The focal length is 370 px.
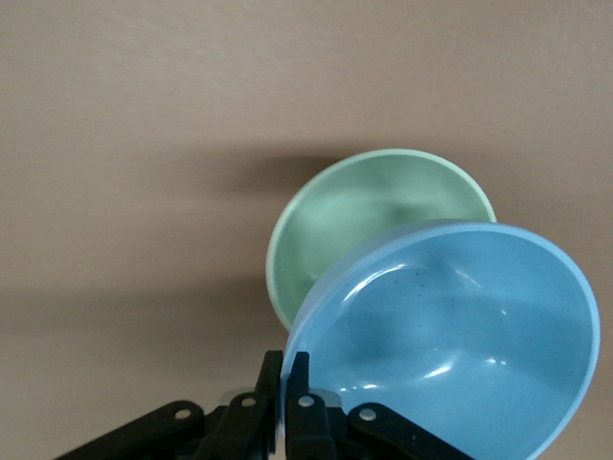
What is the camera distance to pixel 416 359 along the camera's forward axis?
0.612ft

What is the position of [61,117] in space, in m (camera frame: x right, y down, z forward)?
(-0.149, -0.070, 0.221)

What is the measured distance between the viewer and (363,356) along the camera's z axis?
0.185 metres

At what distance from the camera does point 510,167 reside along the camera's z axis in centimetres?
25.9

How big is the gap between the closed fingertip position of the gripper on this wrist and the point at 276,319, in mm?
118

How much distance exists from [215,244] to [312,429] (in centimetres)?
17.7

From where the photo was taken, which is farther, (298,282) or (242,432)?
(298,282)

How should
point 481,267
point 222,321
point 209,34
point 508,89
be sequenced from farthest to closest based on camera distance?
point 222,321
point 508,89
point 209,34
point 481,267

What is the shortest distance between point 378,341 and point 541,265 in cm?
8.0

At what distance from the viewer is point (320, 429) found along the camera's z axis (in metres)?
0.099

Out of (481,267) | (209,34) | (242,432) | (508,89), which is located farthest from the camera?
(508,89)

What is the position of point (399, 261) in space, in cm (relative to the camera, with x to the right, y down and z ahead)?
(4.2, 1.3, 17.4)

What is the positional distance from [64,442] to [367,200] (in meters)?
0.310

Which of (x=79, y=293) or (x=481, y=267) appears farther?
(x=79, y=293)

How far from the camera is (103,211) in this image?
0.792 ft

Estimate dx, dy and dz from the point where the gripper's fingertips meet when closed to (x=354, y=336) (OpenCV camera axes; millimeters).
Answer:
(33, -12, 18)

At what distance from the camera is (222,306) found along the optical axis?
0.273 m

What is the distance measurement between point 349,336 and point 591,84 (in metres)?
0.234

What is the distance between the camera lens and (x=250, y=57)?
0.722ft

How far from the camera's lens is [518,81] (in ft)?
0.786

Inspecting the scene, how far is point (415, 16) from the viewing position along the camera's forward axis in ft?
0.726

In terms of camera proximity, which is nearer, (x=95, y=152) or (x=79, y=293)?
(x=95, y=152)

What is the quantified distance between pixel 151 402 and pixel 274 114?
0.242 metres

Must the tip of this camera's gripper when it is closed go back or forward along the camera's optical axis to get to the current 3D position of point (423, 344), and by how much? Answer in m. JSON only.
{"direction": "forward", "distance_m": 0.021}

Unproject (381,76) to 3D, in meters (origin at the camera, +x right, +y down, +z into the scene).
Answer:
(0.045, -0.098, 0.231)

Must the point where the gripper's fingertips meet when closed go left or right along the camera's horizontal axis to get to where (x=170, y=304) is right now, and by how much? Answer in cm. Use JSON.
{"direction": "left", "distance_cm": 9.1}

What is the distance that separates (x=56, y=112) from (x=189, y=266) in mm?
123
